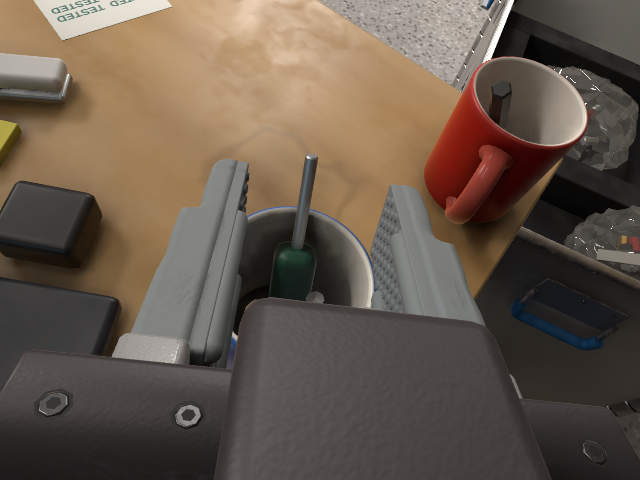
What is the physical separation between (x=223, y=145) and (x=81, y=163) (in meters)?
0.101

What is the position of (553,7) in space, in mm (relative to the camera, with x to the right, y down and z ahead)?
(529, -527, 1076)

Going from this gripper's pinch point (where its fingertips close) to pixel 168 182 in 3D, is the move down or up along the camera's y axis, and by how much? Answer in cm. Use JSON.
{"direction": "up", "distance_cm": 3.1}

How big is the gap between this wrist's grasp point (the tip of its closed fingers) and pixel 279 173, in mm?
211

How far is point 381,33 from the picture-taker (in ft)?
5.240

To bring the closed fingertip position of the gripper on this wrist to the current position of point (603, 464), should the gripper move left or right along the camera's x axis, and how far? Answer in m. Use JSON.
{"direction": "right", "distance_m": 0.045}

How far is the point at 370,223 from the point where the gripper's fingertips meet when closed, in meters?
0.200

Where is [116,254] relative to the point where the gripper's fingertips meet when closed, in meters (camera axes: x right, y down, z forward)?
(-0.131, 0.020, 0.153)

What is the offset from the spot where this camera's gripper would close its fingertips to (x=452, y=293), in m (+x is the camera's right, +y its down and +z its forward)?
(0.033, 0.023, -0.046)

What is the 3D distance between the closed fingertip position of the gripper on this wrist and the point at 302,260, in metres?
0.082

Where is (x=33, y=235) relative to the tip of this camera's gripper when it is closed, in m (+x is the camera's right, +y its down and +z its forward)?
(-0.166, 0.008, 0.121)

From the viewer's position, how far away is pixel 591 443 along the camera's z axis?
73 mm

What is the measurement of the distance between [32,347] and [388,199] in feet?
0.734

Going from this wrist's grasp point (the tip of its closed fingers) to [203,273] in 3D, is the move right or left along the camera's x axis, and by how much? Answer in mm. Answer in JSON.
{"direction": "left", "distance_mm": 23}

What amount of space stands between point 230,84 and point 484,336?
38.1cm

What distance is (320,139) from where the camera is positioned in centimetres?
38.5

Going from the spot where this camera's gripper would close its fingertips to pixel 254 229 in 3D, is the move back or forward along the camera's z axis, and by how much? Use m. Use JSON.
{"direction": "forward", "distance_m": 0.081}

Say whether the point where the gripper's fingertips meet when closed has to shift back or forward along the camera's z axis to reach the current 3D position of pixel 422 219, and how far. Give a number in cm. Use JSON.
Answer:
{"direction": "back", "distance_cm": 2.1}

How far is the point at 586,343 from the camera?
0.694m

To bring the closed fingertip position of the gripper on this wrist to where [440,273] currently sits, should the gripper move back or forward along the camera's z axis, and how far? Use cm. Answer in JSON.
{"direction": "back", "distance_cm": 4.1}
